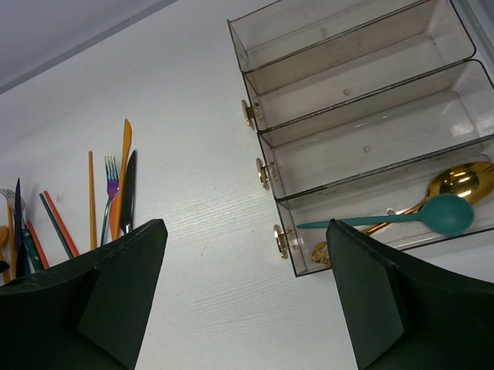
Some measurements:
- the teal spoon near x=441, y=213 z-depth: 30.5 cm.
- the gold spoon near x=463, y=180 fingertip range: 25.5 cm.
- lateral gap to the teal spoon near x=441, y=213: Right by 19.9 cm.
